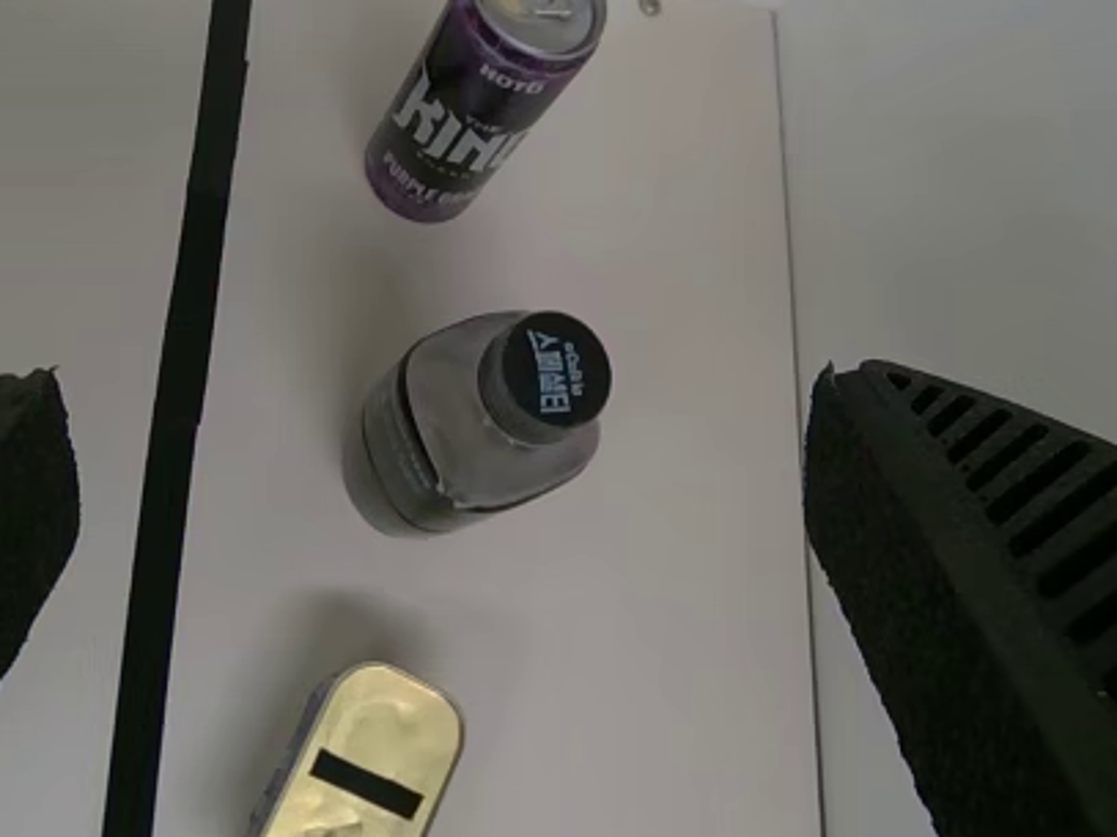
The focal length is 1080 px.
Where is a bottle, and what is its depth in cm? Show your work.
Position in the image: (481, 423)
Edge pixels: (443, 331), (510, 506)
Size in the image = √((510 − 443)² + (506 − 331)²) = 187 px
Real size ≈ 6.3 cm
Depth = focal length × real size / size in the image = 1080 × 6.3 / 187 = 36.4 cm
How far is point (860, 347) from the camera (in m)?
0.539
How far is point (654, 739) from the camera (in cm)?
48.7
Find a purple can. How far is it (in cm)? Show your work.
Position in the image: (525, 15)
Edge pixels: (429, 44), (538, 117)
Size in the image = √((538 − 429)² + (117 − 44)²) = 131 px
Real size ≈ 5.1 cm
Depth = focal length × real size / size in the image = 1080 × 5.1 / 131 = 42.0 cm
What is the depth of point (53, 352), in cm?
44.1
